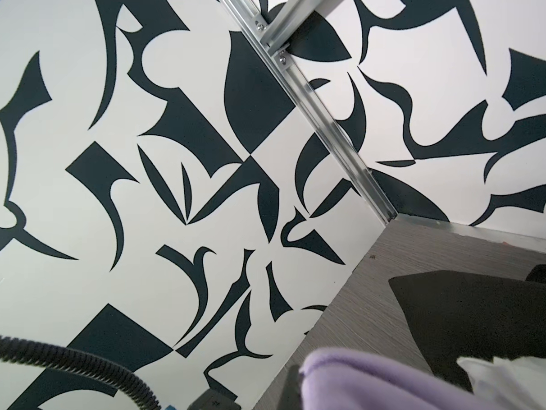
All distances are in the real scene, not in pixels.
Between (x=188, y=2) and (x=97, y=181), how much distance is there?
307 mm

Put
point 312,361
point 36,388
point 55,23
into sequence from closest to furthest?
point 312,361
point 55,23
point 36,388

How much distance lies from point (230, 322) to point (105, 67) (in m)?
0.452

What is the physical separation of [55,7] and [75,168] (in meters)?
0.211

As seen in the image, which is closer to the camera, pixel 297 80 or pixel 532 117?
pixel 532 117

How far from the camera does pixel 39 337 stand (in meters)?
0.501

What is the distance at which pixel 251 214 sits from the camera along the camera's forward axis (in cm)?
58.6

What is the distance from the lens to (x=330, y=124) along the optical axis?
0.593 m

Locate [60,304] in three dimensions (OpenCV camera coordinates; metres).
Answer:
(-0.318, 0.142, 0.505)

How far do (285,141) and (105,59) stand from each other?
30.7cm

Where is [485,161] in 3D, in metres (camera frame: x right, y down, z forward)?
(0.286, -0.054, 0.372)

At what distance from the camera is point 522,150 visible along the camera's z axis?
1.052ft

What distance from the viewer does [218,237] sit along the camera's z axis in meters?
0.571

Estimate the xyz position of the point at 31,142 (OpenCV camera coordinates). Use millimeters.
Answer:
(-336, -83, 473)

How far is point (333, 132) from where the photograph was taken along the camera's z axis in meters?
0.598

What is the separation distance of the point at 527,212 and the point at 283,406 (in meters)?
0.450

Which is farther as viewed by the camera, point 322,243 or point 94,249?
point 322,243

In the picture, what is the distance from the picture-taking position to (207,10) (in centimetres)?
52.8

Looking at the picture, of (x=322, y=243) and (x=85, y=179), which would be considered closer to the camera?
(x=85, y=179)

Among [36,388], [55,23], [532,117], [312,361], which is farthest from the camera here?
[36,388]

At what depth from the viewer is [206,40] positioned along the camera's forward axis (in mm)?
532

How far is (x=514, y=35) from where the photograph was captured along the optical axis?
0.831ft

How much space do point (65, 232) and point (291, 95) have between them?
426mm
